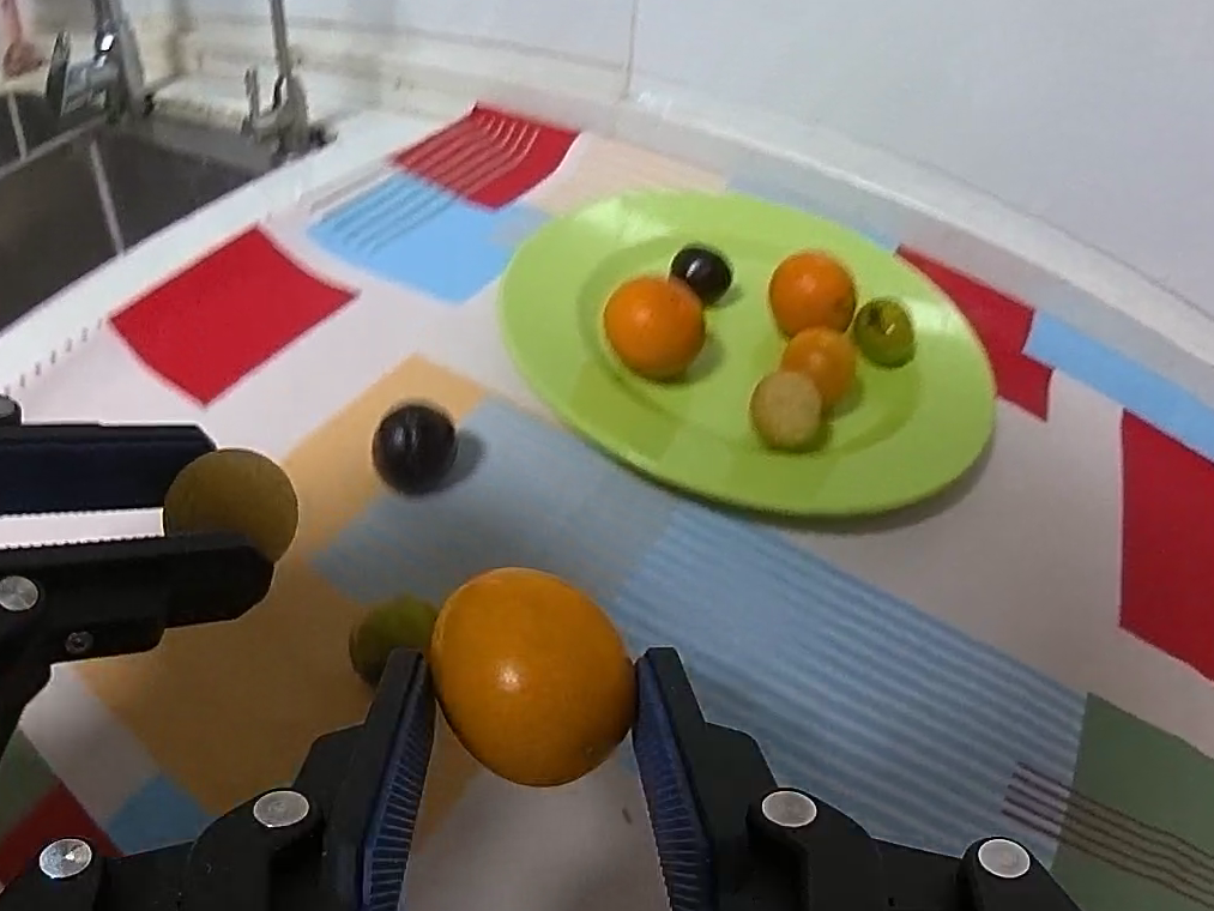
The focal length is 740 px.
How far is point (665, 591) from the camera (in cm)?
22.7
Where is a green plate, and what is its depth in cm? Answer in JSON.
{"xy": [911, 428], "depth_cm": 26.5}
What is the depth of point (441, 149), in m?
0.425
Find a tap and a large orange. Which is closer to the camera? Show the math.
Tap: at (284, 125), depth ≈ 46.1 cm
Large orange: at (531, 665), depth ≈ 10.5 cm
Comparison: 10.5 < 46.1
Closer to the camera: large orange
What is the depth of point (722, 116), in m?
0.390
